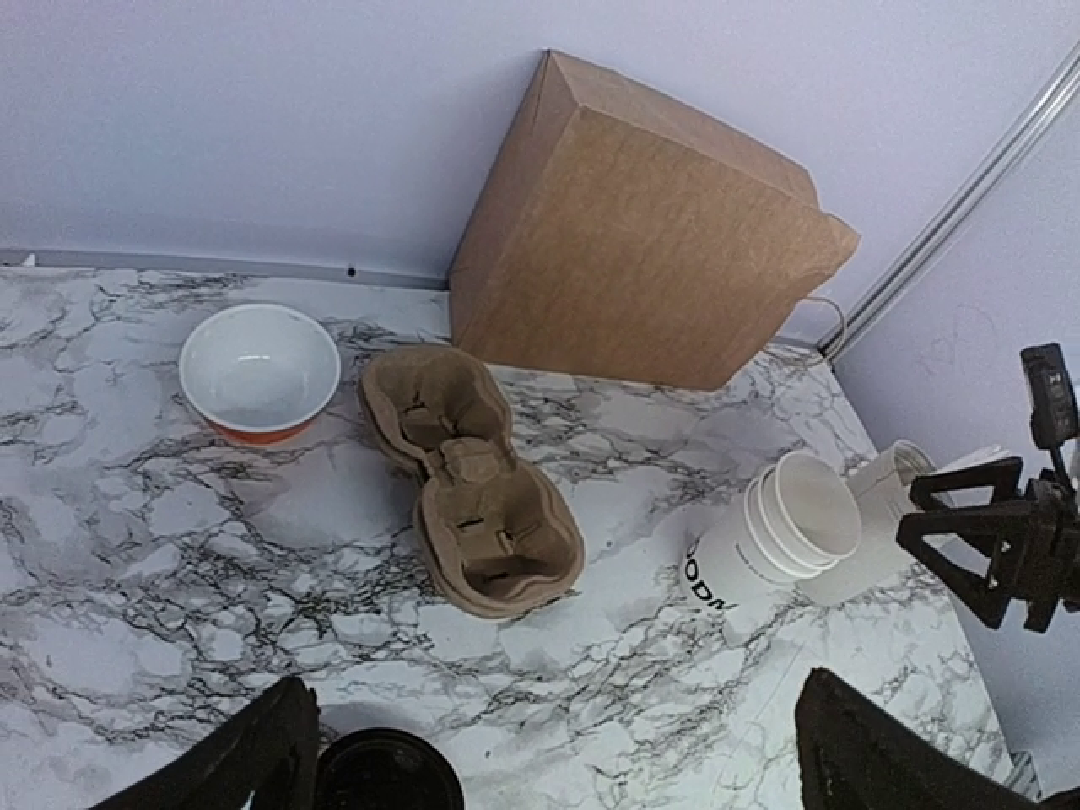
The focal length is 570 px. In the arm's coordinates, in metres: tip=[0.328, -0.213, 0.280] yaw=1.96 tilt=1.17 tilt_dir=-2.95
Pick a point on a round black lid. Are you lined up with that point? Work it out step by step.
Round black lid: at (377, 768)
Spot straight below the gripper: (373, 772)
Gap right in the picture ≈ 0.002 m
Gap up in the picture ≈ 0.002 m
Picture right, in the arm's axes = (cos(yaw), sin(yaw)) = (cos(1.96), sin(1.96)) = (-0.379, 0.925)
Picture up, in the arm's axes = (-sin(yaw), cos(yaw)) = (-0.925, -0.379)
Move = gap right · picture right + gap up · picture up = 0.002 · (-0.379, 0.925) + 0.002 · (-0.925, -0.379) = (-0.003, 0.001) m
Target = tip + move = (0.328, -0.213) + (-0.003, 0.001) = (0.325, -0.212) m
Length of the move = √((-0.003)² + 0.001²) = 0.003 m
Lined up (within 0.02 m)? 0.003 < 0.02, so yes
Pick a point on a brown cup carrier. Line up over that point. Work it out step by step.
Brown cup carrier: at (500, 539)
Spot straight below the gripper: (373, 772)
Gap right in the picture ≈ 0.071 m
Gap up in the picture ≈ 0.173 m
Picture right, in the arm's axes = (cos(yaw), sin(yaw)) = (cos(1.96), sin(1.96)) = (-0.379, 0.925)
Picture up, in the arm's axes = (-sin(yaw), cos(yaw)) = (-0.925, -0.379)
Move = gap right · picture right + gap up · picture up = 0.071 · (-0.379, 0.925) + 0.173 · (-0.925, -0.379) = (-0.187, 0.000) m
Target = tip + move = (0.328, -0.213) + (-0.187, 0.000) = (0.141, -0.213) m
Length of the move = √((-0.187)² + 0.000²) = 0.187 m
Lined up already (within 0.02 m)? 0.187 ≥ 0.02, so no
